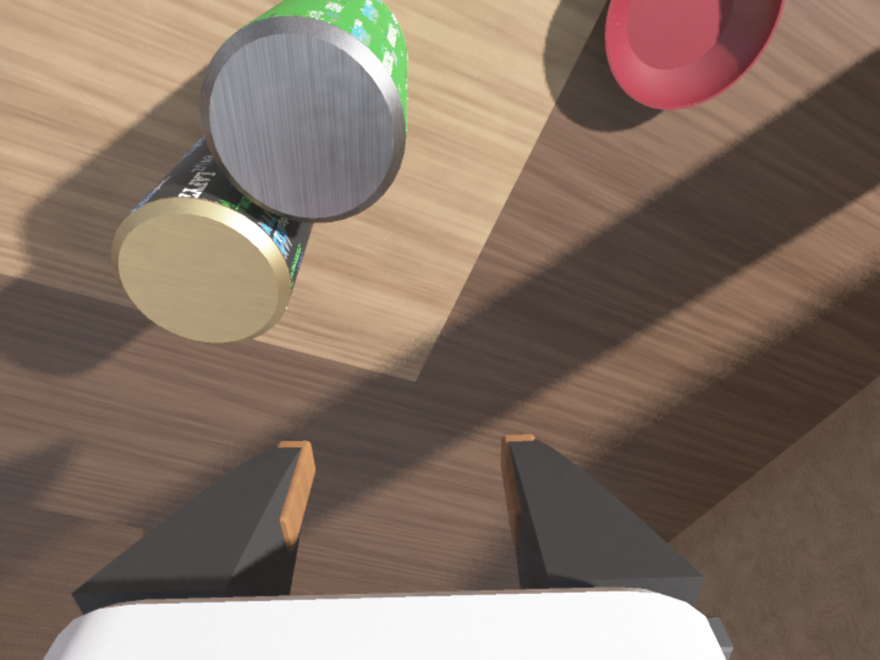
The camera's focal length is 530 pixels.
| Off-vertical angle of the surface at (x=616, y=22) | 41° |
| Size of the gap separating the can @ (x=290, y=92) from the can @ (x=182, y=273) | 0.007 m |
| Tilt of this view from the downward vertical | 38° |
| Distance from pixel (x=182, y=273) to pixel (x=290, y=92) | 0.081 m |
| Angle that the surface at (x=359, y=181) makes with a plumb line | 90° |
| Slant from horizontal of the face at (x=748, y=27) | 47° |
